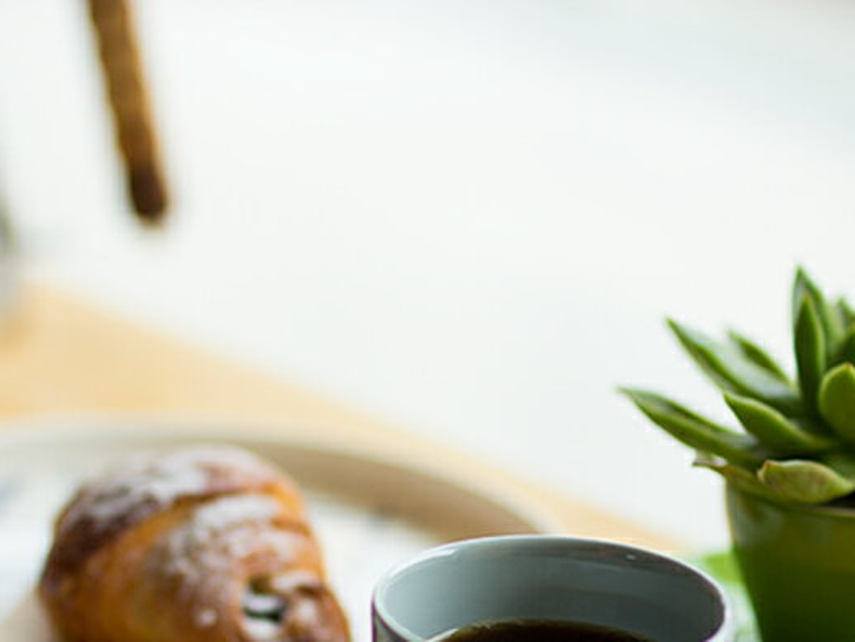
Q: please estimate depth for the croissant
Give it in inches. Round it. Number only.
A: 28
Q: Of the two, the point at (x=113, y=500) and the point at (x=436, y=583), which is closest to the camera?
A: point at (x=436, y=583)
Q: How far is the point at (x=541, y=614) from me, looking through this camera? Give it in inches. Round it. Number only.
A: 23
Q: Let me know the depth of the point at (x=736, y=438). Give it in inches. Round it. Number only.
A: 25
